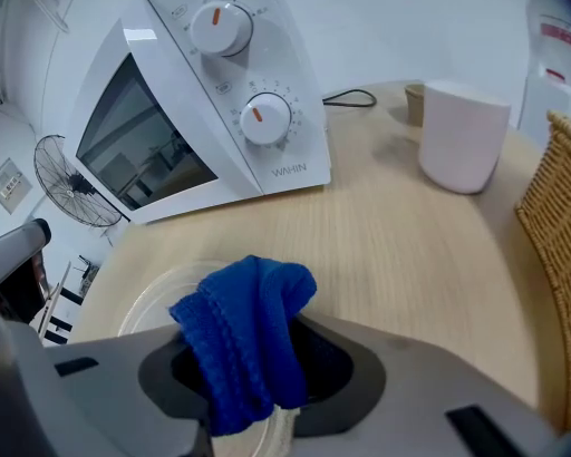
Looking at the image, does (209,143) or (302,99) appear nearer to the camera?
(302,99)

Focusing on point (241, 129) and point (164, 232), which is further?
point (164, 232)

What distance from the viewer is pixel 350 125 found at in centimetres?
28.6

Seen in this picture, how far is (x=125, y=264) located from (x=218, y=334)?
0.36m

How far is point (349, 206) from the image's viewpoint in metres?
0.17

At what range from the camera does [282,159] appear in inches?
6.17

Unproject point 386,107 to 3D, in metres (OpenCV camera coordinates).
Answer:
(0.227, -0.263, 0.305)

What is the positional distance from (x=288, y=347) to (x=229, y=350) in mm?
28

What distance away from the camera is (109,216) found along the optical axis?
92.2 cm

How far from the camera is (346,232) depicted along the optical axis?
151 millimetres

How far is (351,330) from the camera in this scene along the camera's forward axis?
77 millimetres

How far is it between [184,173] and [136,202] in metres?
0.17

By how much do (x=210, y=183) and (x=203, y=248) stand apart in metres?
0.08

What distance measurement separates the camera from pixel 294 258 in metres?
0.15

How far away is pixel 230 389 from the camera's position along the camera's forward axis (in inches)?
2.17

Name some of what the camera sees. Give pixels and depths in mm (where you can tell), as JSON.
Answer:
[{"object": "white mug", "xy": [464, 136]}, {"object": "clear glass turntable plate", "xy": [152, 294]}, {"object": "bunched blue cloth", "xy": [244, 337], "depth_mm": 67}]

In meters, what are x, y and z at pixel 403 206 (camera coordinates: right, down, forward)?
(0.112, -0.021, 0.147)

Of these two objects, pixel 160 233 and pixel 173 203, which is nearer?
pixel 173 203
